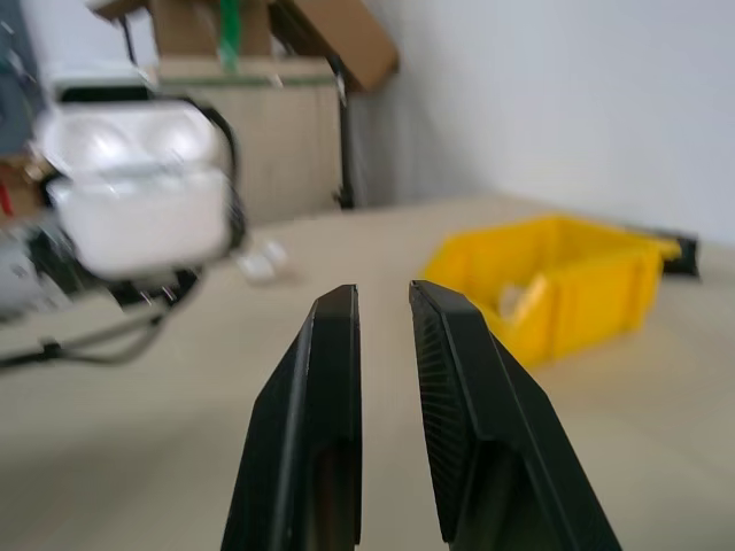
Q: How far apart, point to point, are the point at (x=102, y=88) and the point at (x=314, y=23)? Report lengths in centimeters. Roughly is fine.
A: 89 cm
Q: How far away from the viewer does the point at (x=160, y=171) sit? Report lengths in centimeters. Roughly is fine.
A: 14 cm
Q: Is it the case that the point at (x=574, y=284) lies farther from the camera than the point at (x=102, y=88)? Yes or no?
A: Yes
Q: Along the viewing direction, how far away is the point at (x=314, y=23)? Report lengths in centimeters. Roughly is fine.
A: 96 cm
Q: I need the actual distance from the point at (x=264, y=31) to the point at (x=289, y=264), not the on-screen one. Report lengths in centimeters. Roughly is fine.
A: 63 cm
